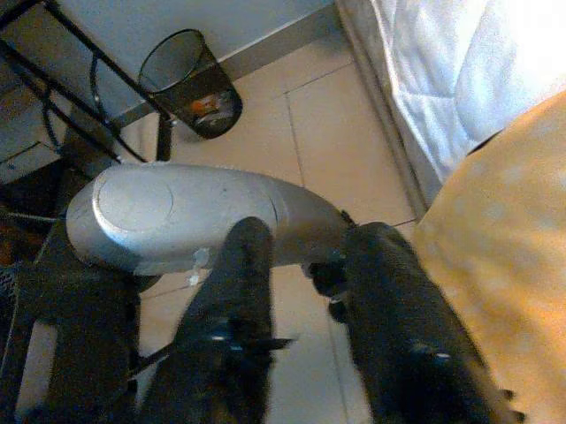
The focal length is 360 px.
### In terms of distance from the camera, does the spot at pixel (228, 182) exceed the spot at pixel (378, 290)?
[A] No
[B] Yes
[B] Yes

### camera to the spot at pixel (149, 271) distance pls
[A] 0.169 meters
[B] 0.369 meters
[C] 0.544 meters
[D] 0.250 meters
[D] 0.250 meters

### How far does the camera sit from the spot at pixel (384, 123)?
[A] 0.965 meters
[B] 1.823 meters
[C] 0.511 meters
[A] 0.965 meters

